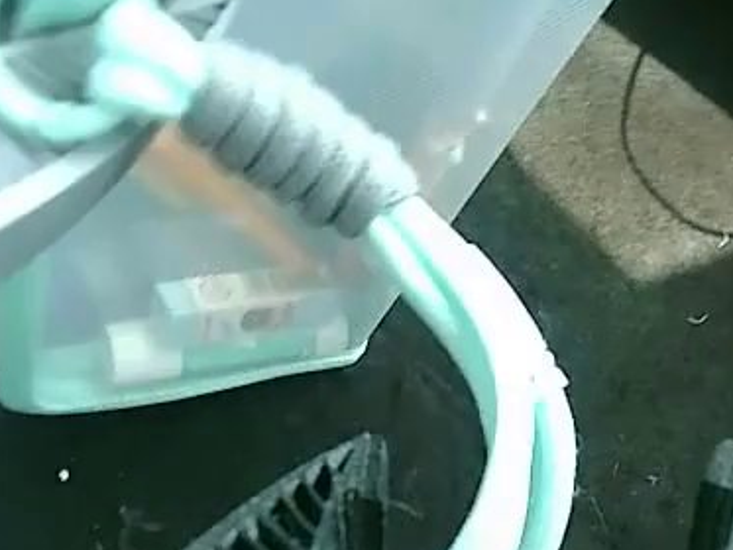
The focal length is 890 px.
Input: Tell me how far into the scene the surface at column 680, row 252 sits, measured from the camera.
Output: approximately 15.4 inches
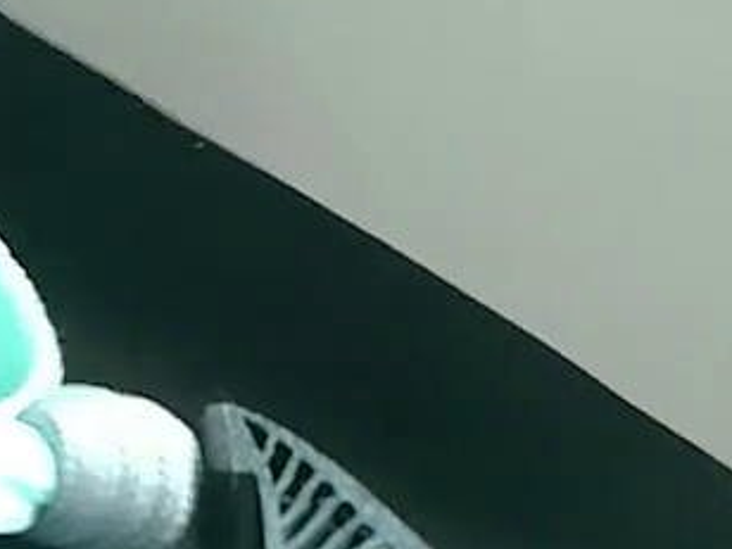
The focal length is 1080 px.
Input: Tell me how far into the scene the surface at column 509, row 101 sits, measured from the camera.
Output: approximately 13.5 inches
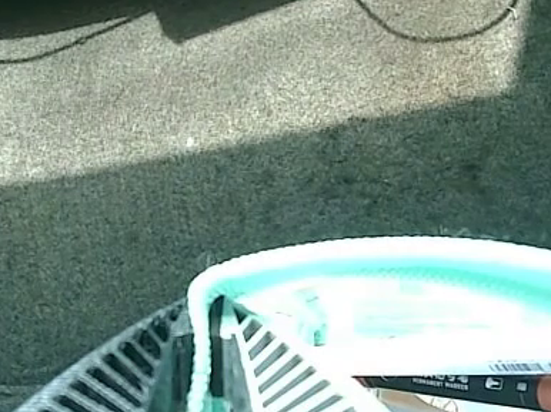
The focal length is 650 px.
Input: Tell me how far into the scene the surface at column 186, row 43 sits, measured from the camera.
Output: approximately 10.4 inches
